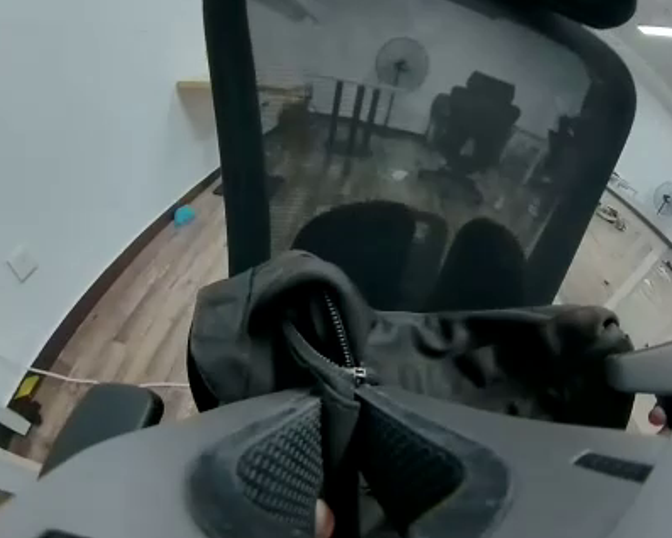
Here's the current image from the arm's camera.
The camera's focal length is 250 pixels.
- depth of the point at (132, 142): 33.7 inches
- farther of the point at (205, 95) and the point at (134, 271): the point at (205, 95)
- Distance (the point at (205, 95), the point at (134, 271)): 42.7 inches
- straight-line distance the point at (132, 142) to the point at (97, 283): 24.0 inches
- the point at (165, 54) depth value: 32.3 inches
